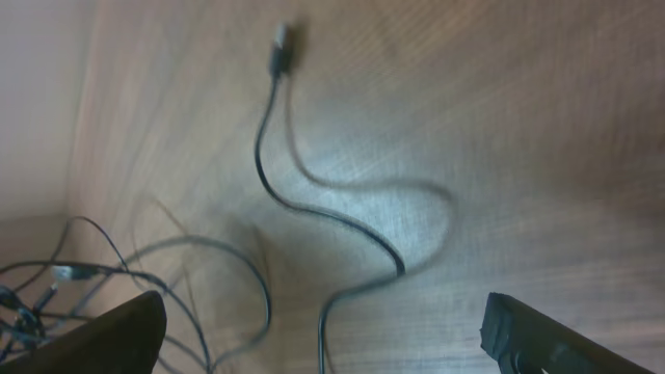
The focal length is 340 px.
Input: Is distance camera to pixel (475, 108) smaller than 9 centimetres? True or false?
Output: False
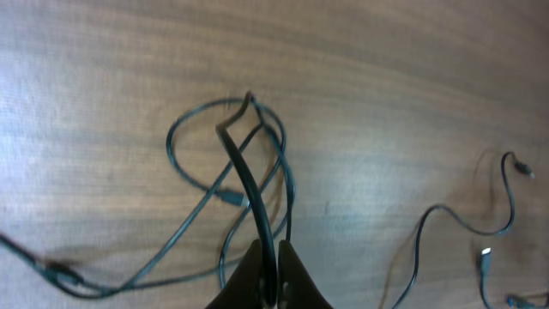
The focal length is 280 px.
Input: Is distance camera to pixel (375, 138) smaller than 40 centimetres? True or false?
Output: True
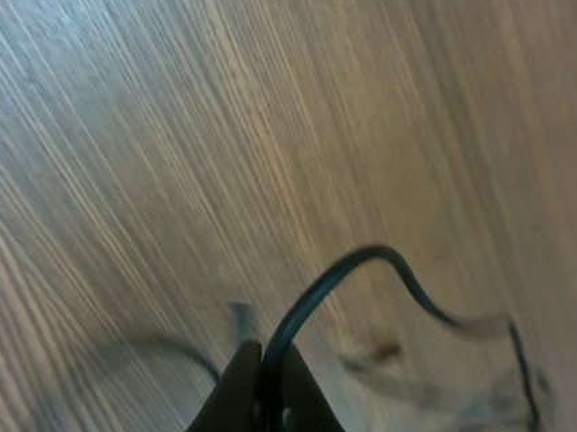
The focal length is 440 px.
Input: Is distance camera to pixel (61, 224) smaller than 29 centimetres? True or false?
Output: True
